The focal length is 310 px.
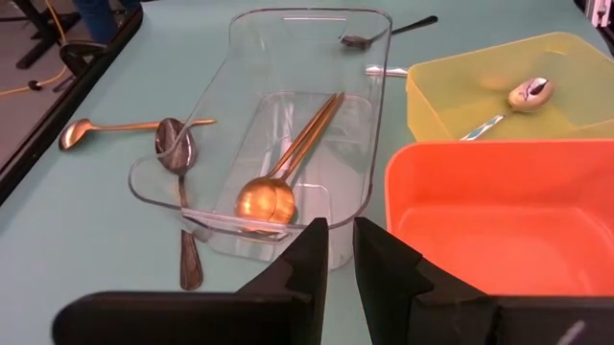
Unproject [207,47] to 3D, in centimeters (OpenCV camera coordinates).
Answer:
(-16.6, -20.8, 50.1)

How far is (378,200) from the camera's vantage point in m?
0.309

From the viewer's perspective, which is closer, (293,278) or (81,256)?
(293,278)

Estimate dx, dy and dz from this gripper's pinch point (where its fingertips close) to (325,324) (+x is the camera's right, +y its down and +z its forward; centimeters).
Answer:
(0.3, 10.1, 13.9)

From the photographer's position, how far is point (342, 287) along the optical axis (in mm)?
264

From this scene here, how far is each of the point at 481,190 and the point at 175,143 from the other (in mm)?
317

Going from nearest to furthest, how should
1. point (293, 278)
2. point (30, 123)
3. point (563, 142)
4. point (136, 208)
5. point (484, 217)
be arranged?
point (293, 278)
point (563, 142)
point (484, 217)
point (136, 208)
point (30, 123)

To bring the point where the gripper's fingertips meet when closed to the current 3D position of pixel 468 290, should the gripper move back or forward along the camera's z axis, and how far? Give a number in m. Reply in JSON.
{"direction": "back", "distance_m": 0.050}

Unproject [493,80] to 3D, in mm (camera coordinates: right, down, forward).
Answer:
(208, -108, 349)

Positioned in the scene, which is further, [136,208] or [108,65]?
[108,65]

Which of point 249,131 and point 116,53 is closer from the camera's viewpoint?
point 249,131

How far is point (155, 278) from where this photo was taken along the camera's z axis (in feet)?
0.937

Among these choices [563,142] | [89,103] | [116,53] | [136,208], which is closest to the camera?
[563,142]

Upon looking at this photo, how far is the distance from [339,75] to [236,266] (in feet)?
0.933

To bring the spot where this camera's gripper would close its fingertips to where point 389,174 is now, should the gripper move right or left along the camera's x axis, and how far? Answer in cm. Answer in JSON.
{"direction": "right", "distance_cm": 4.9}

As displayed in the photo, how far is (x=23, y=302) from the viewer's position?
0.285 metres

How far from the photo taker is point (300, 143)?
0.356 m

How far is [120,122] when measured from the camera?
416 millimetres

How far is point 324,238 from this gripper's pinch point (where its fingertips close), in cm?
2.4

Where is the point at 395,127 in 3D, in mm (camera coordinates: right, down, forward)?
(100, -55, 361)

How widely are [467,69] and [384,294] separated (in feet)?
1.088

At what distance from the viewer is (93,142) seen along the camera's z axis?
400 millimetres

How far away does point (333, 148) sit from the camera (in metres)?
0.353

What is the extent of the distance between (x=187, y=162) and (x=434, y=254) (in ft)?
0.895

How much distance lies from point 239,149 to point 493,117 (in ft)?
0.969

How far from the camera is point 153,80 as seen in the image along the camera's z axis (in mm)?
464

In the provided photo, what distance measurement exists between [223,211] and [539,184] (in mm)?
292
